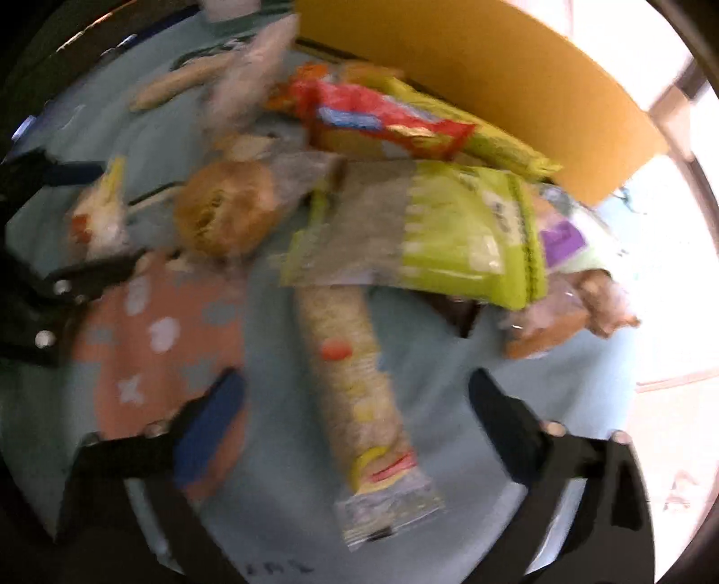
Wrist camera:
The green-topped bag at x=432, y=229 sits 8.7 cm from the camera.
Looking at the red packet at x=386, y=121 and the spot at x=323, y=60, what sits nearer the lens is the red packet at x=386, y=121.
From the spot at x=178, y=121 to the red packet at x=386, y=121 it is 16.2 cm.
The distance between the lens and the spot at x=479, y=110 is 15.4 cm.
In this photo, of the spot at x=321, y=466 and the spot at x=178, y=121, the one closer to the camera is the spot at x=321, y=466.
